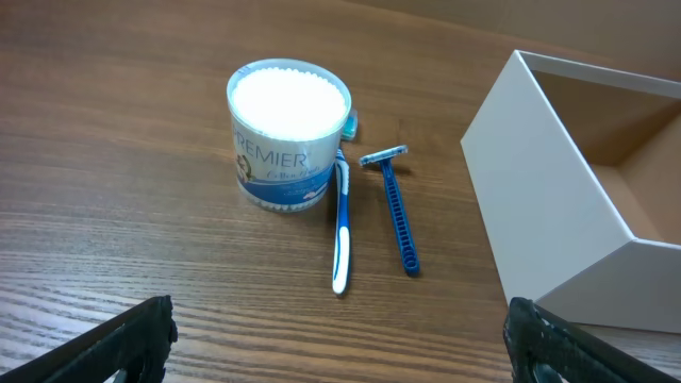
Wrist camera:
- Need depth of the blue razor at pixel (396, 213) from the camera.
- 26.9 cm.
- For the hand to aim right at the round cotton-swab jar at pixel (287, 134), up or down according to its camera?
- Up.
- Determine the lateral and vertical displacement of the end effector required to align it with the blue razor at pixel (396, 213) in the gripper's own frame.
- Right: 4.2 cm, down: 6.1 cm.
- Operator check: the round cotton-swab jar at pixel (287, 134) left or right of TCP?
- Left.
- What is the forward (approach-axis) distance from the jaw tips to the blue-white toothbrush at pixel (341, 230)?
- 13.7 cm.
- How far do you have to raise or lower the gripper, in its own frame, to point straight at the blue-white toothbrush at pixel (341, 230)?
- Down: 6.0 cm.
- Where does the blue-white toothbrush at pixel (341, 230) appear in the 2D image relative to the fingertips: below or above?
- Above.
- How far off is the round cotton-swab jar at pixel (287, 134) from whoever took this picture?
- 20.3 cm.
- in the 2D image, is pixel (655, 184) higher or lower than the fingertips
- Higher.
